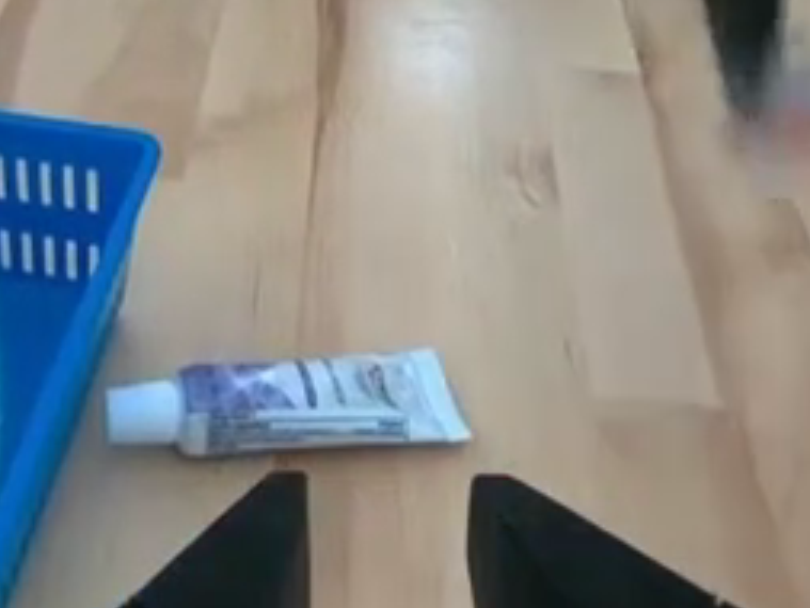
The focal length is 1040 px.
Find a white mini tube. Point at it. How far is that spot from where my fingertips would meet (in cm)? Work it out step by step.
Where the fingertips would meet: pixel (395, 529), depth ≈ 11.0 cm
White mini tube: pixel (350, 401), depth ≈ 28.9 cm
Ahead = object depth - fingertip depth = 28.9 - 11.0 = 17.9 cm
Right of the fingertips ≈ 0.4 cm
Down from the fingertips ≈ -0.4 cm
Straight-line distance = √(ahead² + right² + down²) = √(17.9² + 0.4² + (-0.4)²) = 17.9 cm
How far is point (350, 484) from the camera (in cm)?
28.7
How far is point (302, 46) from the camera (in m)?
0.442
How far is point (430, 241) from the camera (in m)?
0.361
